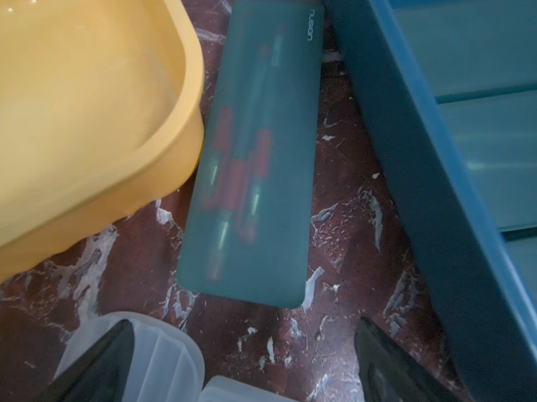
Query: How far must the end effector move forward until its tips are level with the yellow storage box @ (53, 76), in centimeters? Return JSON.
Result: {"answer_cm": 15.2}
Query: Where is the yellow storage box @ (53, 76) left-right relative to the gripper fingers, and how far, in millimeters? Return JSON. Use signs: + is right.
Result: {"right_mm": -155}
